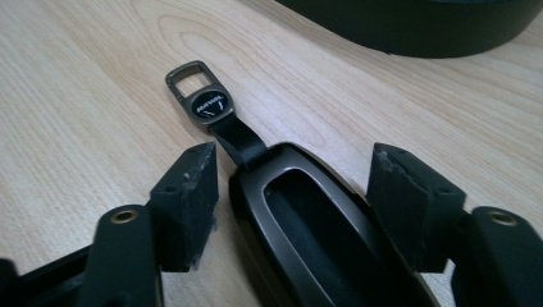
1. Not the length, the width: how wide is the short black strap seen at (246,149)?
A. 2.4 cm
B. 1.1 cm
B. 1.1 cm
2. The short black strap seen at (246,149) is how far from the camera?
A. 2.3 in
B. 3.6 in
B. 3.6 in
